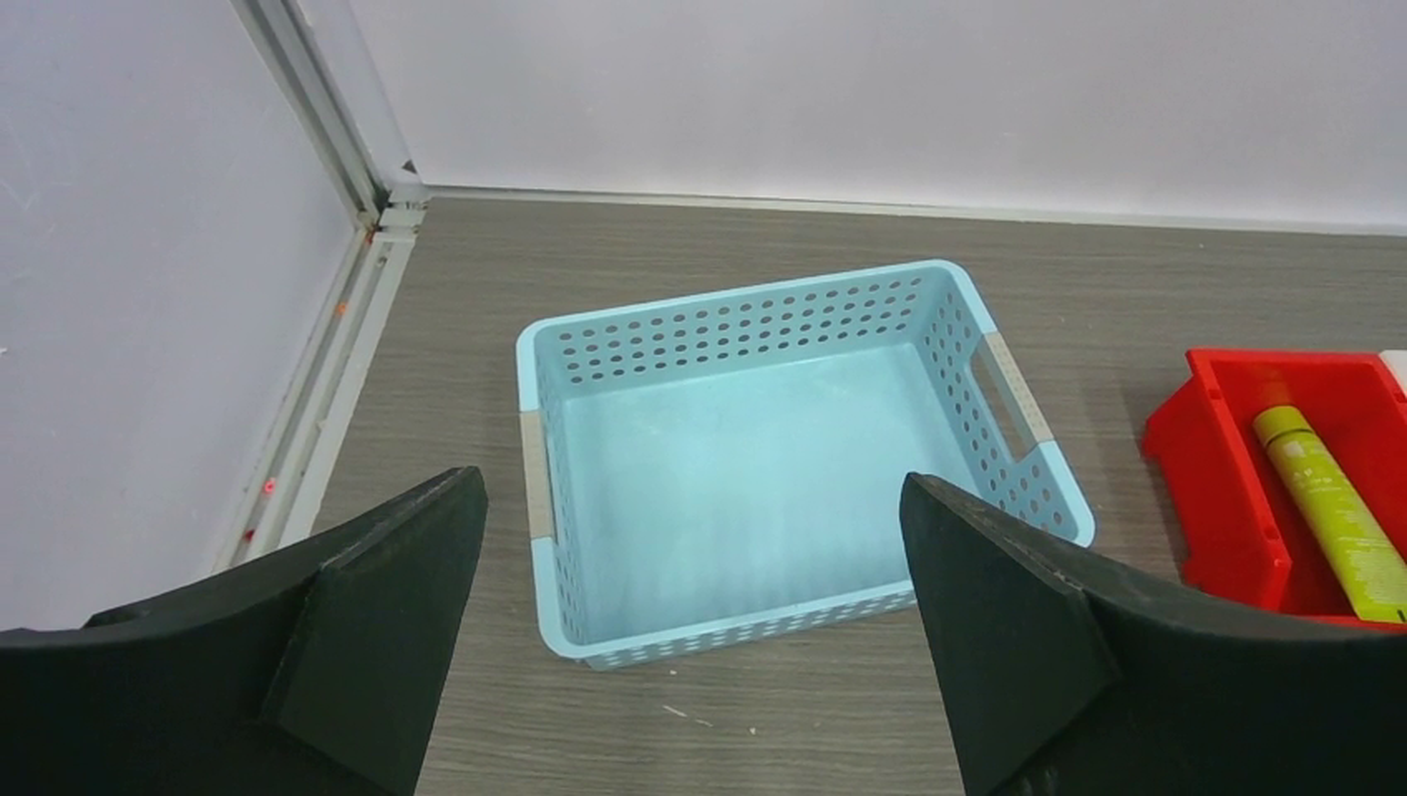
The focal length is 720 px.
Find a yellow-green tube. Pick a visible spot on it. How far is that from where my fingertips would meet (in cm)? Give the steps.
Where the fingertips would meet: at (687, 488), depth ≈ 14.9 cm
Yellow-green tube: at (1361, 551), depth ≈ 41.2 cm
Forward = object depth - fingertip depth = 41.2 - 14.9 = 26.3 cm
Right of the fingertips ≈ 38.5 cm
Down from the fingertips ≈ 7.0 cm
Total distance = sqrt(forward^2 + right^2 + down^2) = sqrt(26.3^2 + 38.5^2 + 7.0^2) = 47.1 cm
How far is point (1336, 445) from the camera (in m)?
0.47
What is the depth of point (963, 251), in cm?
59.9
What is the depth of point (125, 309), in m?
0.41
